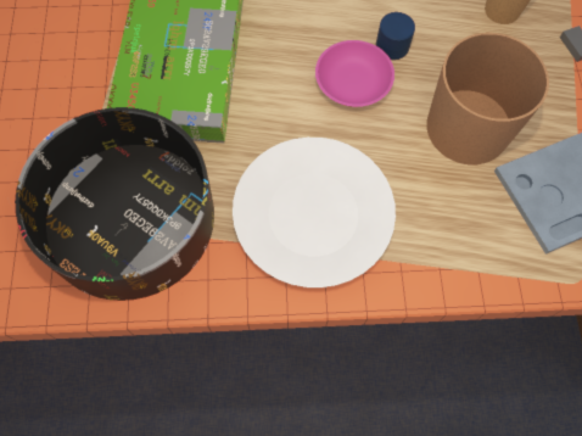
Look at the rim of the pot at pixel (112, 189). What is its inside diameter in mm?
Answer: 164
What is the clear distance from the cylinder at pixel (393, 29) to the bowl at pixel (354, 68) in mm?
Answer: 6
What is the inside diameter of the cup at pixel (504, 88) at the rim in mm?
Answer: 93
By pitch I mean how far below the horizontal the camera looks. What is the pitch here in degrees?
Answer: 68
